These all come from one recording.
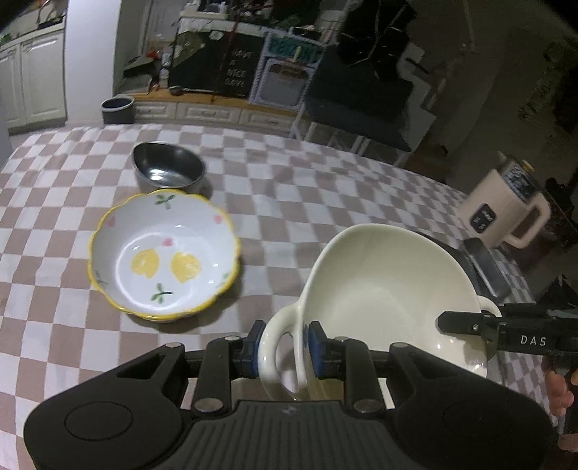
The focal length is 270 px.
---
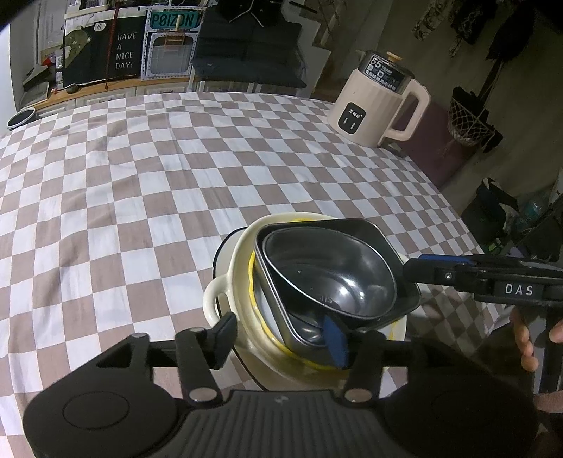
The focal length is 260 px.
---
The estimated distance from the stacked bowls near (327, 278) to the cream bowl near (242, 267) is 7.0 cm.
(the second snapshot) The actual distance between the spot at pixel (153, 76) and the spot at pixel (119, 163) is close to 176.4 cm.
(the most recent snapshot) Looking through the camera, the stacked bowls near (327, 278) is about 21.8 cm away.
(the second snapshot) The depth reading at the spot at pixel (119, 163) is 31.0 cm.
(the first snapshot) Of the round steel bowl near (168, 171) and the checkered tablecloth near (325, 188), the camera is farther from the checkered tablecloth.
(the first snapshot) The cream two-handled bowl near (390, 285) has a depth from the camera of 21.8 cm.
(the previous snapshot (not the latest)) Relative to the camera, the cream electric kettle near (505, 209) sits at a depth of 45.1 cm.
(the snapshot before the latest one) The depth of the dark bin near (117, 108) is 126.2 cm.
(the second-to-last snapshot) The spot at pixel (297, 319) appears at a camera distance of 14.1 cm.
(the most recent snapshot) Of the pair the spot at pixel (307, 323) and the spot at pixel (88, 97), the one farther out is the spot at pixel (88, 97).
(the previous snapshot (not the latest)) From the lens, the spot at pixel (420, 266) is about 21.2 cm away.
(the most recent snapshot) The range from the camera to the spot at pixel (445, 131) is 160.5 cm.
